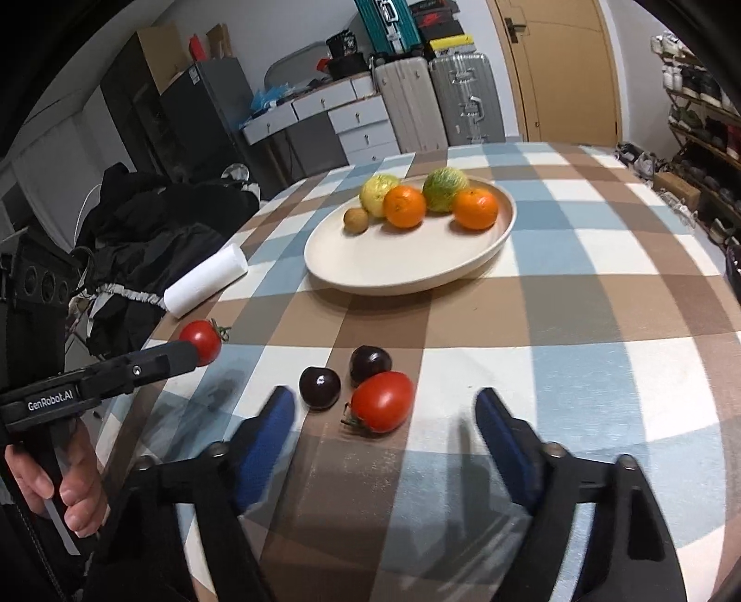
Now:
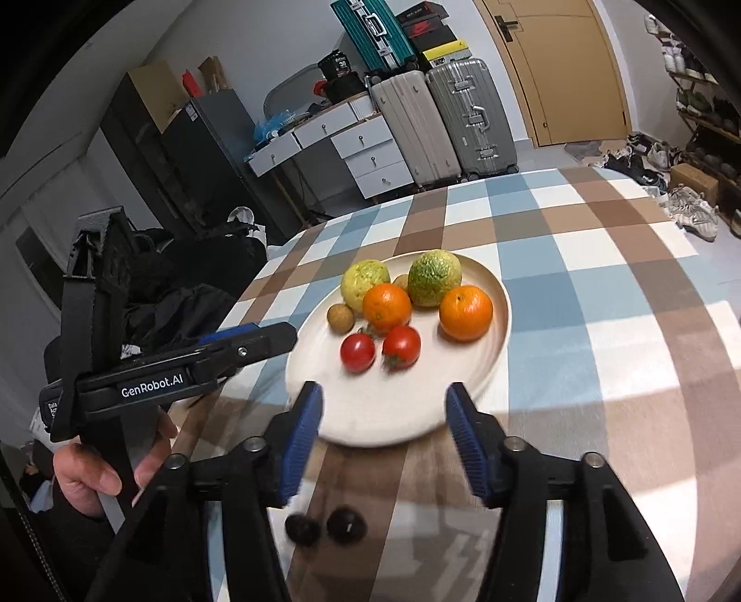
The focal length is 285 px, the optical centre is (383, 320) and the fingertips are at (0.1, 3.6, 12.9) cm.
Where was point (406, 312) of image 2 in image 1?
[421, 209]
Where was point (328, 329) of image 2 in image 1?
[342, 231]
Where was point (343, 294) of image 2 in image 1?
[362, 198]
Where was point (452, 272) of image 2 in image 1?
[462, 182]
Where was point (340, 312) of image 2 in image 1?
[358, 212]
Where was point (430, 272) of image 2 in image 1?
[444, 179]
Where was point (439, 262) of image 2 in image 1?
[452, 173]
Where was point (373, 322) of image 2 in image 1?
[389, 218]
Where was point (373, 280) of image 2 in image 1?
[393, 186]
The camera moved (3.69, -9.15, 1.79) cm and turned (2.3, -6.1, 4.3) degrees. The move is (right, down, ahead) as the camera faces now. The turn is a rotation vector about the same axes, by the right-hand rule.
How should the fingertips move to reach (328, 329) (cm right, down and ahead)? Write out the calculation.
Same point in image 1: (342, 231)
Lens distortion: small
With the camera's turn undone = (342, 231) rotated by (-2.3, 6.1, -4.3) degrees = (367, 246)
Disparity in y = 246 - 329 = -83 px
Pixels from centre = 246 - 320 = -74 px
Depth = (focal length · move down - pixels from centre · move ahead) / disparity = (285 · (-9.15) - (-74) · 1.79) / (-83) = (-2607.75 - (-132.46)) / (-83) = -2475.29 / (-83) = 29.8 cm
Right of the camera = (x - centre x) · depth / focal length = (328 - 383) · 29.8 / 285 = -5.8 cm
Down from the camera = (y - centre y) · depth / focal length = (329 - 320) · 29.8 / 285 = 0.9 cm
Offset = (right, down, depth) - fingertips = (-5.8, 0.9, 29.8) - (0.1, 3.6, 12.9) = (-5.9, -2.7, 16.9) cm
Between the fingers? no
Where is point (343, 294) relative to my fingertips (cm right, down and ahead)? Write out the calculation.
Same point in image 1: (362, 198)
Lens distortion: too large to triangulate
Depth by eye ≈ 26.8 cm
Right of the camera = (x - centre x) · depth / focal length = (343 - 383) · 26.8 / 285 = -3.8 cm
Down from the camera = (y - centre y) · depth / focal length = (294 - 320) · 26.8 / 285 = -2.4 cm
Offset = (right, down, depth) - fingertips = (-3.8, -2.4, 26.8) - (0.1, 3.6, 12.9) = (-3.9, -6.0, 13.9) cm
Between the fingers? no
